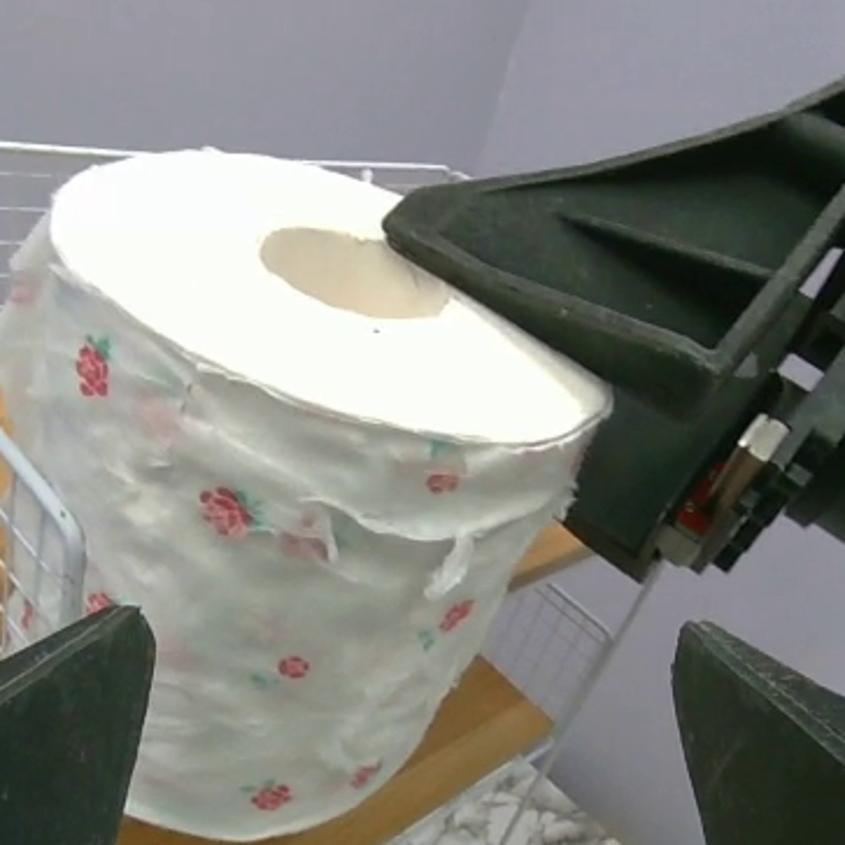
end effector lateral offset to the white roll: left by 1.4 cm
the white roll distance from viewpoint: 14.2 cm
